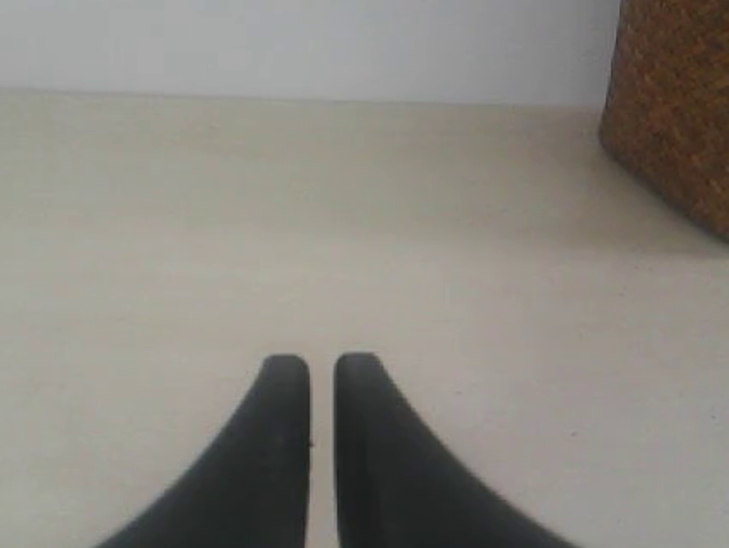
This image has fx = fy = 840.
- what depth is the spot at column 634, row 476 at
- Roughly 37.1cm.
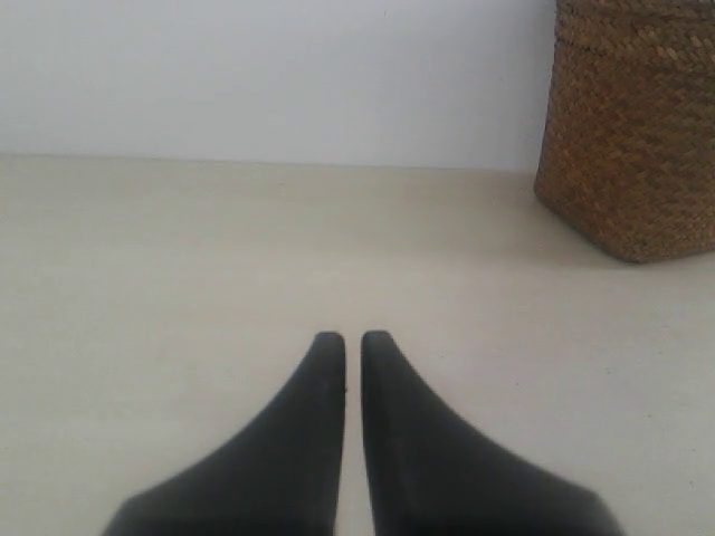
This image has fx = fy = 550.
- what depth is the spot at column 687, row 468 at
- Roughly 32.4cm.
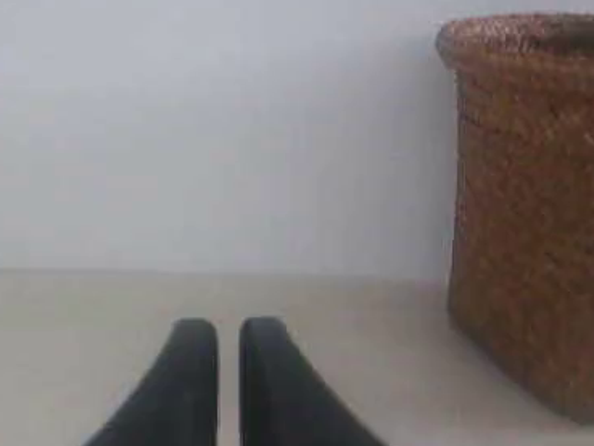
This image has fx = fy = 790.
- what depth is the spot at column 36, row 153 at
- Roughly 64.9cm.
